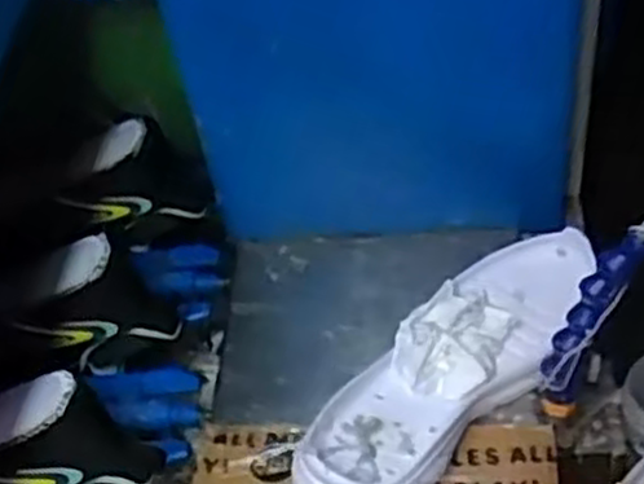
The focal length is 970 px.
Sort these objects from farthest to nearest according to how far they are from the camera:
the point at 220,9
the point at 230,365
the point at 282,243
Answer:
the point at 282,243 > the point at 230,365 > the point at 220,9

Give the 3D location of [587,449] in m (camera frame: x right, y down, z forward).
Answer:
(0.201, 0.156, 0.724)

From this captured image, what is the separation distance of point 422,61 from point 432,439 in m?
0.294

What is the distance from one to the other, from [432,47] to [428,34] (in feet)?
0.050

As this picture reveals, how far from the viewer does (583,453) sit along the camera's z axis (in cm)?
72.4

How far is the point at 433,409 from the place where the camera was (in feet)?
2.187

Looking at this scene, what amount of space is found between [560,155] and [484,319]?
231 millimetres

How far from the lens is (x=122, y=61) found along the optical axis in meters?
0.807

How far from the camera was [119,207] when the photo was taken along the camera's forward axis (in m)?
0.849

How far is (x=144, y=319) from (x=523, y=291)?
11.70 inches

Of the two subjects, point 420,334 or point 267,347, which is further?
point 267,347

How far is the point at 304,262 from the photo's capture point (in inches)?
32.26

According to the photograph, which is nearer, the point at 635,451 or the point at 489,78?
the point at 635,451

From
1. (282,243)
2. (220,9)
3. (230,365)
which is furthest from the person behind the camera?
(282,243)

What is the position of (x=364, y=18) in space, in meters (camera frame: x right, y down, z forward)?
(0.030, -0.158, 0.708)

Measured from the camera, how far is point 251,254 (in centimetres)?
84.2

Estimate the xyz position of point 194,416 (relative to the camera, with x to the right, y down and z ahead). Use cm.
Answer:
(-10.2, 13.8, 76.5)

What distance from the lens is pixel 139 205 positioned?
2.793 feet

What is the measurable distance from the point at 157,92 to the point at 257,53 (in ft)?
0.458

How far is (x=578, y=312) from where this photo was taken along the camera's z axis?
0.639 meters

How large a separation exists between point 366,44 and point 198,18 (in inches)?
4.96

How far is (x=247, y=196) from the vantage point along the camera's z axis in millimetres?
821

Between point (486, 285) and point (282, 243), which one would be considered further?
point (282, 243)
